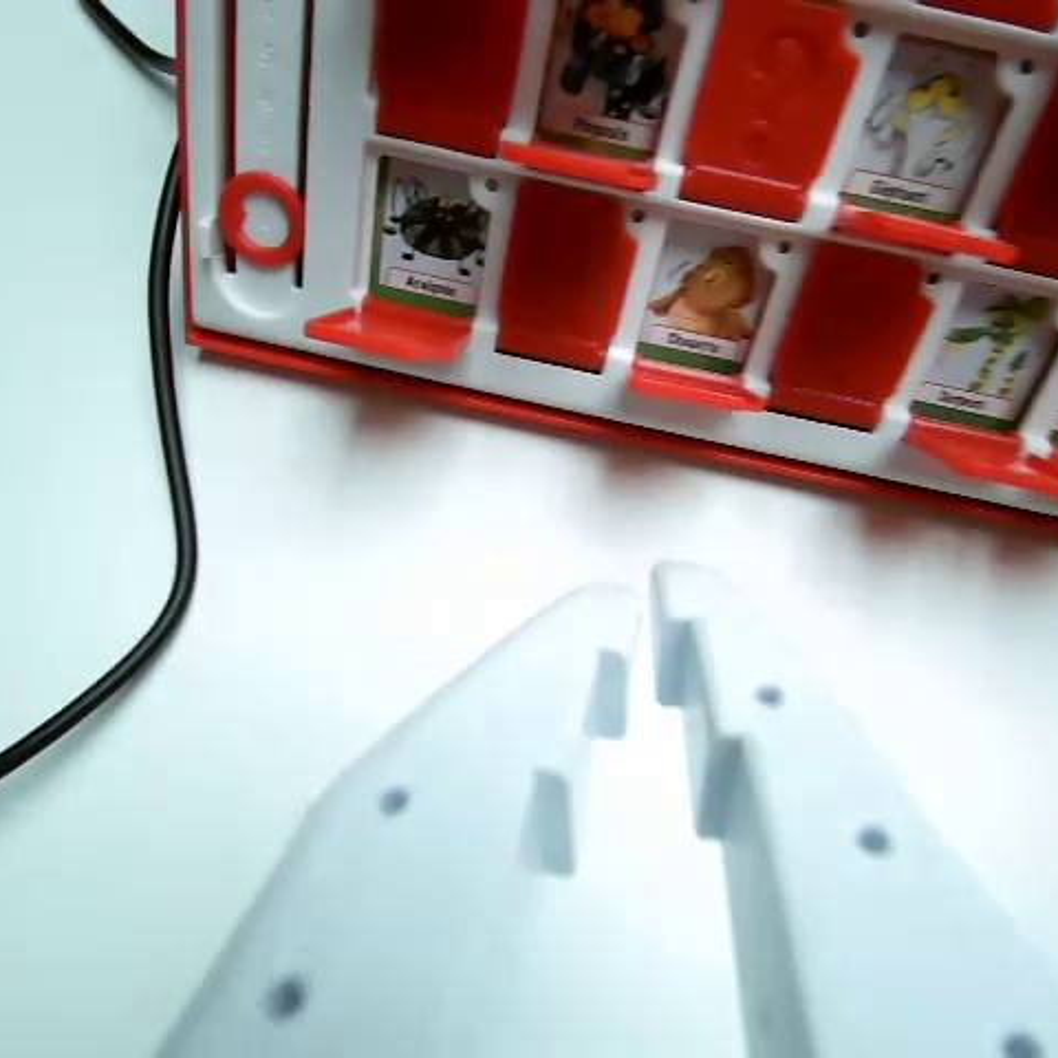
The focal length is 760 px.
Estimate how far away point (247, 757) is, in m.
0.162
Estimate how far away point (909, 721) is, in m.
0.171
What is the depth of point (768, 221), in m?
0.153
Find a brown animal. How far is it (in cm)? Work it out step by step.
Position in the image: (704, 307)
Endpoints: (700, 332), (704, 258)
Apparent span = sqrt((704 - 700)^2 + (332 - 258)^2) = 74 px
True span ≈ 1.6 cm
Depth = focal length * true span / apparent span = 760 * 1.6 / 74 = 16.4 cm
